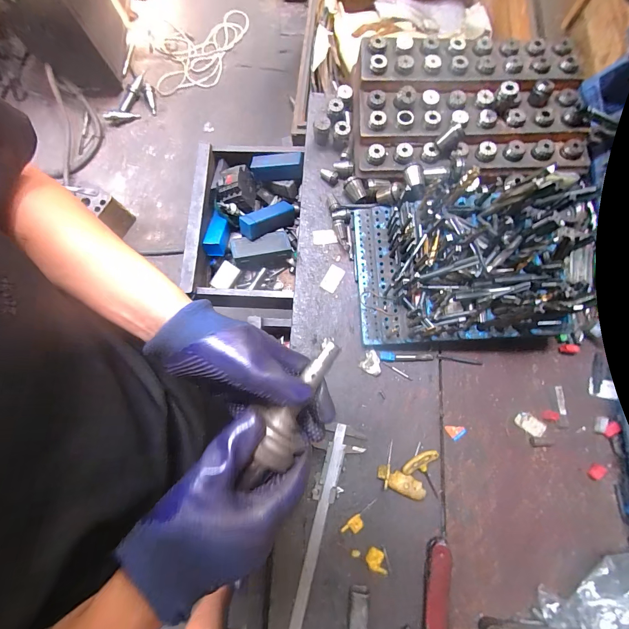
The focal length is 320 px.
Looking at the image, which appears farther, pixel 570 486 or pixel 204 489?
pixel 570 486

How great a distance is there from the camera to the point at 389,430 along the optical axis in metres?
0.48

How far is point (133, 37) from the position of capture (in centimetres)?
155.2

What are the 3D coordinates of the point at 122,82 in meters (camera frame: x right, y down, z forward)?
(-0.897, -1.083, 1.474)

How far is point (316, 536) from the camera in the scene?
44.8 cm

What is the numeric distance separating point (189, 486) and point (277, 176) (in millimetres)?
594

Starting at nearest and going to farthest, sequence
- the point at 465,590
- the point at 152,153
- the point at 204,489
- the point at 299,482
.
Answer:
the point at 204,489, the point at 299,482, the point at 465,590, the point at 152,153

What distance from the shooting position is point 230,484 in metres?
0.23

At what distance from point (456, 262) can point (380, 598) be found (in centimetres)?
47.0

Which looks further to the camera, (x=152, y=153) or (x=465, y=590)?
(x=152, y=153)

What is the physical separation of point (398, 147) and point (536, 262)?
280 millimetres

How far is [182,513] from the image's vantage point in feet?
0.70

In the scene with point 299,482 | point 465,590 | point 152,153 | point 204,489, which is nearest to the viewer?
point 204,489

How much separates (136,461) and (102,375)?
0.08 meters

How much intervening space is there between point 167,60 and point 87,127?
50.7cm

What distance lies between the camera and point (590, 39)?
0.67m

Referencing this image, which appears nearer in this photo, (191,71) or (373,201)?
(373,201)

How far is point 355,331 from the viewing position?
512mm

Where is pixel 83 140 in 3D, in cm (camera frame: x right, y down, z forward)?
(-107.8, -81.4, 147.3)

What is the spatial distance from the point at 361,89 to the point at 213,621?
1310 mm

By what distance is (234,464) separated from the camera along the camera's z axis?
9.18 inches

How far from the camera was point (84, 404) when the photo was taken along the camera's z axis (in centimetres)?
25.4

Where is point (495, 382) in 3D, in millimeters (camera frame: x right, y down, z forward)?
(283, 106, 493)
